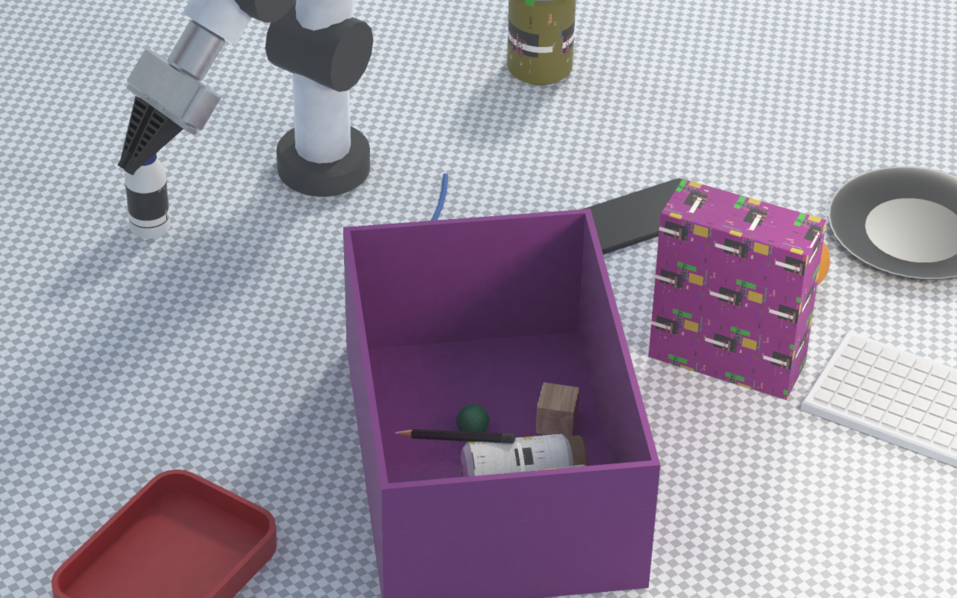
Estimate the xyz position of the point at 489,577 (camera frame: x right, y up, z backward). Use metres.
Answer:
(0.010, -0.267, -2.251)

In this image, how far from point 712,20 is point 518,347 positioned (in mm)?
682

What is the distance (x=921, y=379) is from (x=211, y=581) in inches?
30.87

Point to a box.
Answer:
(735, 288)

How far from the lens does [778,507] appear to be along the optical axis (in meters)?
2.377

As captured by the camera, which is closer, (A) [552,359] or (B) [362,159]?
(A) [552,359]

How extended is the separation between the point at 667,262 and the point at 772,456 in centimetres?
22.8

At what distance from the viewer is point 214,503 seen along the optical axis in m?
2.360

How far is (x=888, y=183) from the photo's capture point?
2759mm

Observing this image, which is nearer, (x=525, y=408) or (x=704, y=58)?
(x=525, y=408)

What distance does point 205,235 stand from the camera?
8.812 feet

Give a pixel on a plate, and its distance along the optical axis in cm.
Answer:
(899,220), 271.9 cm

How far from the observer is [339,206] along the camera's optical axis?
8.955 ft

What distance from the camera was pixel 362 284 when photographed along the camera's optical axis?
2481mm

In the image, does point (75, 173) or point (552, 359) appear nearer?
point (552, 359)

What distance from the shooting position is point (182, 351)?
2538mm

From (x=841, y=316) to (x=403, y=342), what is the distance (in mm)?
486

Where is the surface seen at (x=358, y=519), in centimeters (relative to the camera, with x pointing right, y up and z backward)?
(-12.0, -22.1, -235.6)

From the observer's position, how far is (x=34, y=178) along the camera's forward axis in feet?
9.056
